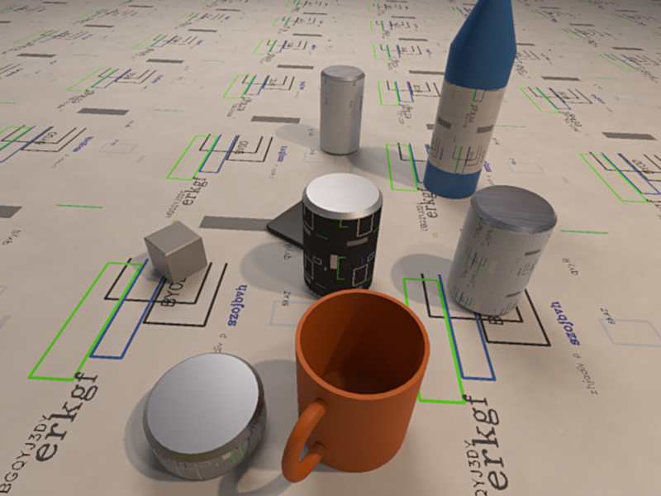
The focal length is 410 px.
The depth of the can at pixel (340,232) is 355 millimetres.
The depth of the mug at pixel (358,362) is 344 millimetres.
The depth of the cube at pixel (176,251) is 408 millimetres.
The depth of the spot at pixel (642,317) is 412 millimetres.
